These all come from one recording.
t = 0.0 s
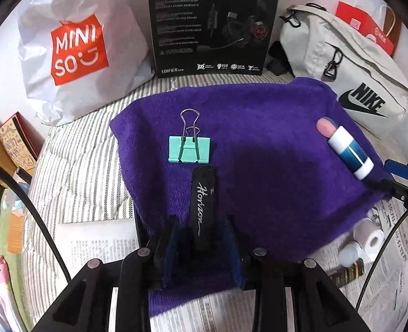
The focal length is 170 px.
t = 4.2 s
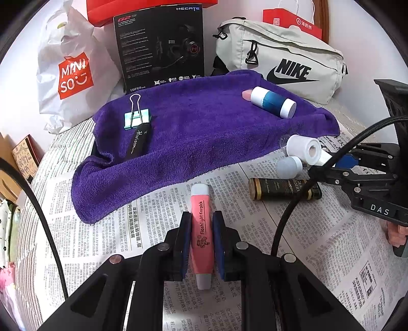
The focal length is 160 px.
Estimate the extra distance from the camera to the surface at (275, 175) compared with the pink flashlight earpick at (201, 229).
~4.6 cm
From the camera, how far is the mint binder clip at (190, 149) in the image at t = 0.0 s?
~16.9 cm
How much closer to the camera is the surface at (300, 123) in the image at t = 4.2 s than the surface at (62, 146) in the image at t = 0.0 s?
3.1 cm
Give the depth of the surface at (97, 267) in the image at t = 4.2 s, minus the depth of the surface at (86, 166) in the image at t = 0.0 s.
-8.1 cm
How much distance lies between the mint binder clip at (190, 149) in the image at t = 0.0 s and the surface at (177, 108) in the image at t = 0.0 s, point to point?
~6.2 cm
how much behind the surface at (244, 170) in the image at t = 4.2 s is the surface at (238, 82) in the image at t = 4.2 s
~13.3 cm
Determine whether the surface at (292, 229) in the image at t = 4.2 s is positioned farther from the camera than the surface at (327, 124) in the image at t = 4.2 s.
No
